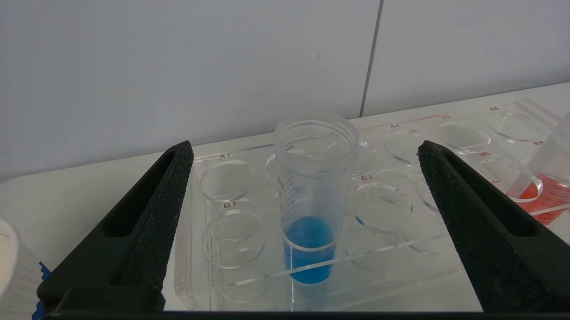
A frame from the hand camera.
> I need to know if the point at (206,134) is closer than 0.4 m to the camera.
yes
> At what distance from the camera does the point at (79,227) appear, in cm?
It's 23.7 cm away.
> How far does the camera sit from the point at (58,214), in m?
It's about 0.246 m away.
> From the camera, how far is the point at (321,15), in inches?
It's 9.5 in away.
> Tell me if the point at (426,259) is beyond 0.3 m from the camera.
no
